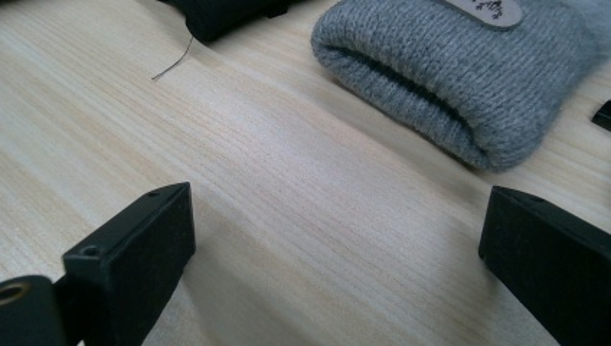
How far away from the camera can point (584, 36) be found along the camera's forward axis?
0.330ft

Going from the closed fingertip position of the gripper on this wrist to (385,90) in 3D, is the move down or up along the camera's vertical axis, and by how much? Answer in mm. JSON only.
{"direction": "up", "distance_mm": 36}

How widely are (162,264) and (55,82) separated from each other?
0.11m

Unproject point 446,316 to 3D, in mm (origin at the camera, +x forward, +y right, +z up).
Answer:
(90, 41, -41)

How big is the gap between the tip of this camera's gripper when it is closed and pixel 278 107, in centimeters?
4.0

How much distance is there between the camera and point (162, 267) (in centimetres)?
6.8

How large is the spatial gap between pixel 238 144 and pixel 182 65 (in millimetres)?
50

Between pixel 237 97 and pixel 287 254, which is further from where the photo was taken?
pixel 237 97

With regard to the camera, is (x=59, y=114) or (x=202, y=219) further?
(x=59, y=114)

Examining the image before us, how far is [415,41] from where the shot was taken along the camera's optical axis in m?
0.09

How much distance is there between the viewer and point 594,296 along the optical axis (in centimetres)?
5.5

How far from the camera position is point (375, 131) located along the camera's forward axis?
120mm

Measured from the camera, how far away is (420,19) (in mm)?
92

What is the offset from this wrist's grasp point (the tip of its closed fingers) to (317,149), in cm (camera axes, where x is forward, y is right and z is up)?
(0.4, -0.4, 1.5)

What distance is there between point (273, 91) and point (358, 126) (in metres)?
0.04

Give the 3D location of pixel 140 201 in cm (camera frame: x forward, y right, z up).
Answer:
(7.1, -3.7, -0.6)

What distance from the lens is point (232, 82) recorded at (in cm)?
13.2

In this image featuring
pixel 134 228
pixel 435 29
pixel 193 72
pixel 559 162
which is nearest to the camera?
pixel 134 228

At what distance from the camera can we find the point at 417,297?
92 mm

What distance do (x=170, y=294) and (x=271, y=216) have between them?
0.04m

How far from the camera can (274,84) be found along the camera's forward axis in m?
0.13

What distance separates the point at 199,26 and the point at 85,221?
8.8 cm

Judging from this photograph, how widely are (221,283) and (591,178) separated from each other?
131 mm

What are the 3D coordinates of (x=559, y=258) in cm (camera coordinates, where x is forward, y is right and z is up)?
(6.1, 5.0, -1.7)

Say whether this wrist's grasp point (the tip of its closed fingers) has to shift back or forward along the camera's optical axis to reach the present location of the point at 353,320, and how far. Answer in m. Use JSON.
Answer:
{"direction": "back", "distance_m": 0.023}

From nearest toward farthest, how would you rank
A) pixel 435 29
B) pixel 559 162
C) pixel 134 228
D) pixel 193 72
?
pixel 134 228 < pixel 435 29 < pixel 559 162 < pixel 193 72

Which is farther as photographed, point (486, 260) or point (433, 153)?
point (433, 153)
